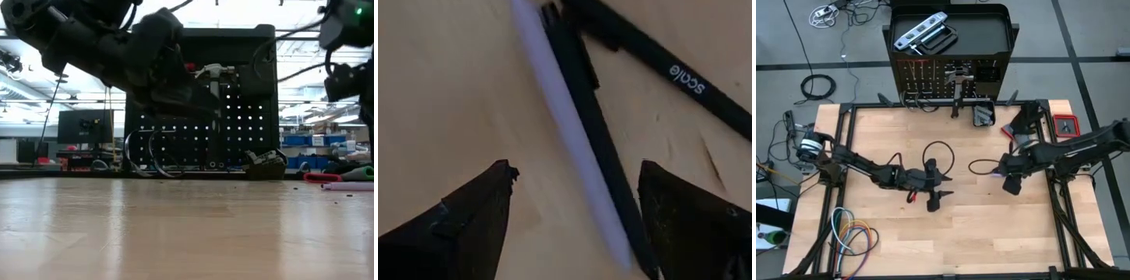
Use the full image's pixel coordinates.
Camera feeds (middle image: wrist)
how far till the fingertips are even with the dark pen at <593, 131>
Around 4 centimetres forward.
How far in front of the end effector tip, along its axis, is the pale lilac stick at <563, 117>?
4 centimetres in the pointing direction.
